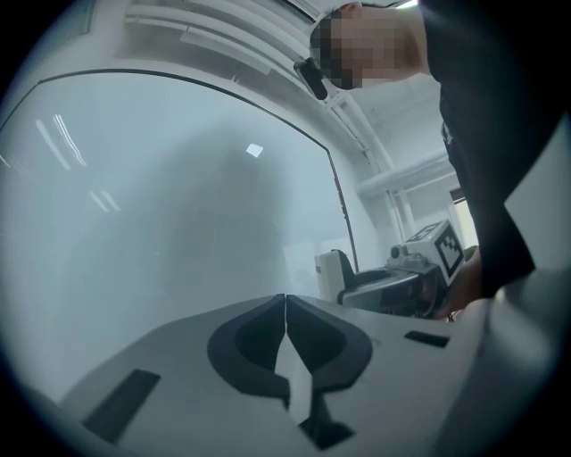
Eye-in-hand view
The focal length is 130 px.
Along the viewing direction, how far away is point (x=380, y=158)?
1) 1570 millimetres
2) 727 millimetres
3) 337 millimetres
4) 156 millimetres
1) 1570 millimetres
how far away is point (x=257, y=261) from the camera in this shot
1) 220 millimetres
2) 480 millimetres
1) 220 millimetres
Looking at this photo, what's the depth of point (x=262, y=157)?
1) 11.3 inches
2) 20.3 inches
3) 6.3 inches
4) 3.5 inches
1) 11.3 inches
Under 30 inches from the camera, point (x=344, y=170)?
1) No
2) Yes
1) No
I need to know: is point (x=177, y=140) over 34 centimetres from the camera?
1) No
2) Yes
1) No
